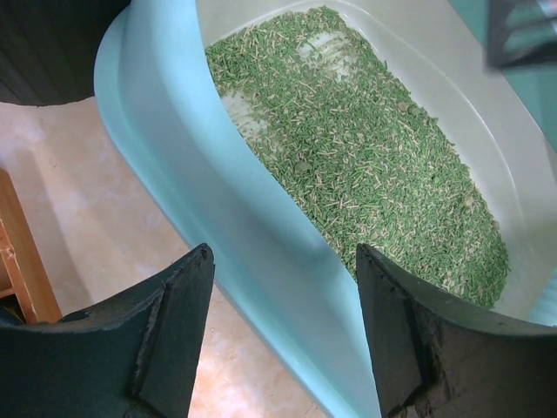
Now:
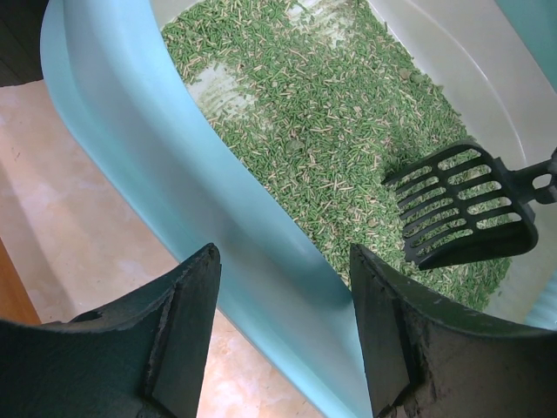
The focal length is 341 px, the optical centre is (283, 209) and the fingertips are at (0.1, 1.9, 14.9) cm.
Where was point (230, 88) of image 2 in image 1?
[245, 113]
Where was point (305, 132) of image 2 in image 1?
[313, 155]
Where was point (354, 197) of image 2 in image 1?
[360, 214]
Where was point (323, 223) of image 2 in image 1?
[328, 238]
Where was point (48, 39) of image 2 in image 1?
[102, 63]
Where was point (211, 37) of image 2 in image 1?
[231, 68]
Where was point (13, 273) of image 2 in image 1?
[43, 273]
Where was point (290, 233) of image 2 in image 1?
[304, 229]
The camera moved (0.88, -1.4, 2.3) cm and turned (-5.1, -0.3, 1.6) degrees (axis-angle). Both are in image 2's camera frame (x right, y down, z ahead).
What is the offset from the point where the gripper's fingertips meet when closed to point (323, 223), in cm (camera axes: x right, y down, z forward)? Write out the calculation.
Same point in image 1: (328, 238)
Lens distortion: small
Without the rotation = (328, 238) rotated by (5.1, 0.3, -1.6) degrees = (330, 206)
Parallax in y = 206 - 223 = -17 px
Pixels from centre = 206 - 209 = -3 px
Depth = (focal length * move down - pixels from centre * move ahead) / parallax = (341 * (-1.4) - (-3) * 2.3) / (-17) = (-477.4 - (-6.9)) / (-17) = -470.5 / (-17) = 27.7 cm
Right of the camera = (x - centre x) * depth / focal length = (323 - 283) * 27.7 / 341 = 3.2 cm
Down from the camera = (y - centre y) * depth / focal length = (223 - 209) * 27.7 / 341 = 1.1 cm
Offset = (right, down, depth) - fingertips = (3.2, 1.1, 27.7) - (0.1, 1.9, 14.9) = (3.1, -0.8, 12.8) cm
Between the fingers? no
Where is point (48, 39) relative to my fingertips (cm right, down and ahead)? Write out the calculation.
Same point in image 1: (102, 63)
Lens distortion: small
Without the rotation = (102, 63) rotated by (5.1, 0.3, -1.6) degrees = (92, 31)
Parallax in x = 92 - 48 = 44 px
Pixels from centre = 92 - 283 = -191 px
Depth = (focal length * move right - pixels from centre * move ahead) / parallax = (341 * 0.88 - (-191) * 2.3) / 44 = (300.08 - (-439.3)) / 44 = 739.38 / 44 = 16.8 cm
Right of the camera ≈ -11.7 cm
Down from the camera ≈ -8.5 cm
Offset = (right, down, depth) - fingertips = (-11.7, -8.5, 16.8) - (0.1, 1.9, 14.9) = (-11.8, -10.4, 1.9) cm
Between the fingers? no
